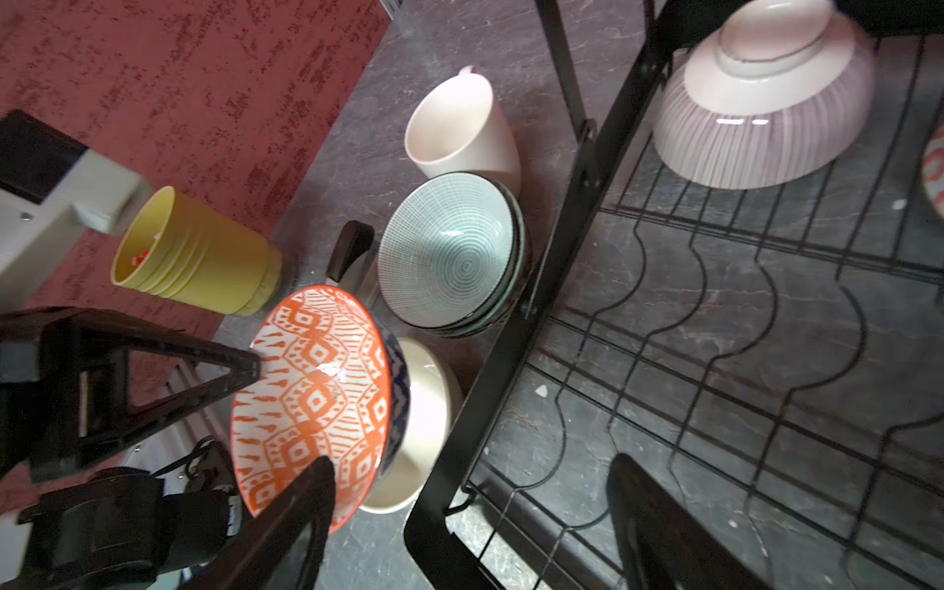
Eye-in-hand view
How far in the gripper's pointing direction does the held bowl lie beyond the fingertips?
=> 0.100 meters.
